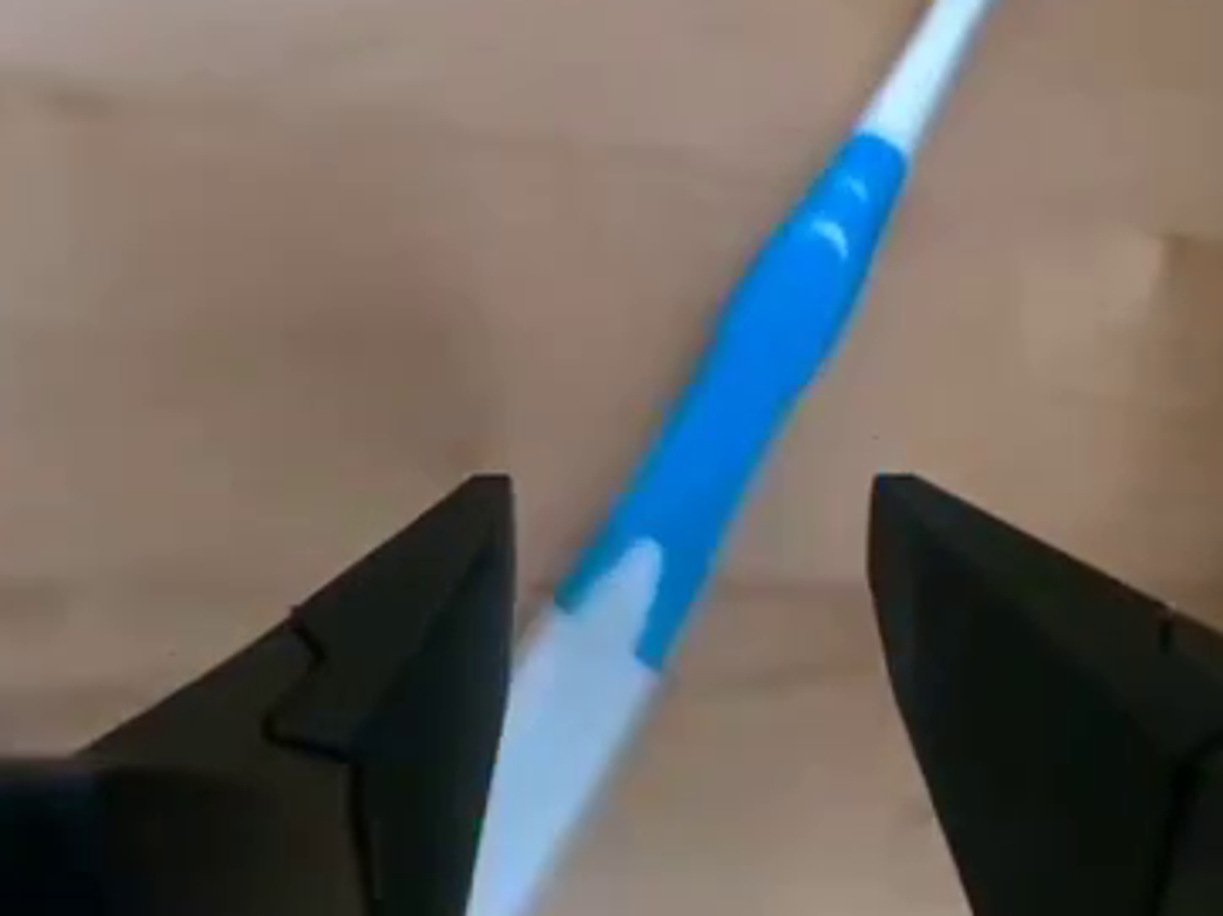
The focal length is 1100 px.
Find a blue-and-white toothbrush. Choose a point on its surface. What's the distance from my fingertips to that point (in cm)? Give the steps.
Where the fingertips would meet: pixel (709, 522), depth ≈ 10.9 cm
Blue-and-white toothbrush: pixel (778, 346), depth ≈ 11.8 cm
Forward = object depth - fingertip depth = 11.8 - 10.9 = 0.9 cm
Right of the fingertips ≈ 0.8 cm
Down from the fingertips ≈ -1.7 cm
Distance = √(forward² + right² + down²) = √(0.9² + 0.8² + (-1.7)²) = 2.1 cm
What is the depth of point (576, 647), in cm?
11.9
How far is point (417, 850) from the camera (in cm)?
6.9
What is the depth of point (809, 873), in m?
0.141
